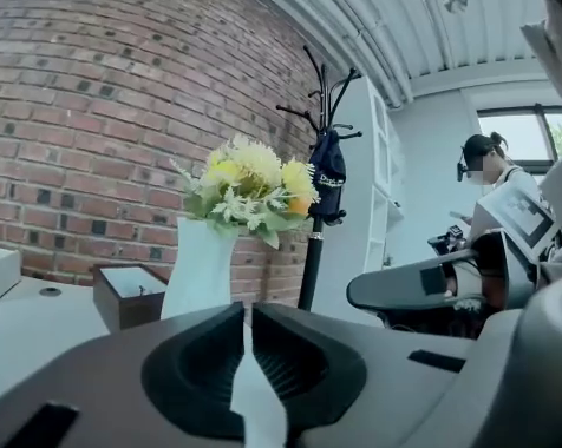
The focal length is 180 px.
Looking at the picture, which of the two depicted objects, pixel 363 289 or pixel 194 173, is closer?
pixel 363 289

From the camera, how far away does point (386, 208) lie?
1.060m

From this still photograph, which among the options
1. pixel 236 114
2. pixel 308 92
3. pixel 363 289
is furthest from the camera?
pixel 308 92

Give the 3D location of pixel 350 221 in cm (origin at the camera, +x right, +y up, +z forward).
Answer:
(34.7, 1.4, 89.4)

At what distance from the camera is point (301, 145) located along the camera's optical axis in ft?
3.161

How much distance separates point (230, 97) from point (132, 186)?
54.1cm

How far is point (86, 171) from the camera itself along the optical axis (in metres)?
0.317

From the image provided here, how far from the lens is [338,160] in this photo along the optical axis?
59.2 centimetres

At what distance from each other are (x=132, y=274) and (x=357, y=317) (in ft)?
3.093

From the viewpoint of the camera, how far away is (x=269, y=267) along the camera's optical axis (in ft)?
2.760

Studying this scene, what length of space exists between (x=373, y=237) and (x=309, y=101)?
921 millimetres

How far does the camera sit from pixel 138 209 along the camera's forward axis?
440 millimetres

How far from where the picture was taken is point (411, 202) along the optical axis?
149.9cm

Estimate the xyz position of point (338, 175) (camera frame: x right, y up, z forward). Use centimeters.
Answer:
(19.3, 16.2, 58.7)

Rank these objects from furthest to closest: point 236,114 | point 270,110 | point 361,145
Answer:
1. point 361,145
2. point 270,110
3. point 236,114

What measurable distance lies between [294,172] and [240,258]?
588 millimetres

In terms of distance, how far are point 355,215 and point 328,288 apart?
0.393m

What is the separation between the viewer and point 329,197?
2.013ft

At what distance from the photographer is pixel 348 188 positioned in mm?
915

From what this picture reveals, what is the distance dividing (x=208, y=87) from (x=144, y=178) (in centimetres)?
44.8

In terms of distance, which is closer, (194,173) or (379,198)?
(194,173)

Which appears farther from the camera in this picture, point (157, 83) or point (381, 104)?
point (381, 104)

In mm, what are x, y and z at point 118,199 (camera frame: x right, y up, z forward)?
(-478, 73, 394)
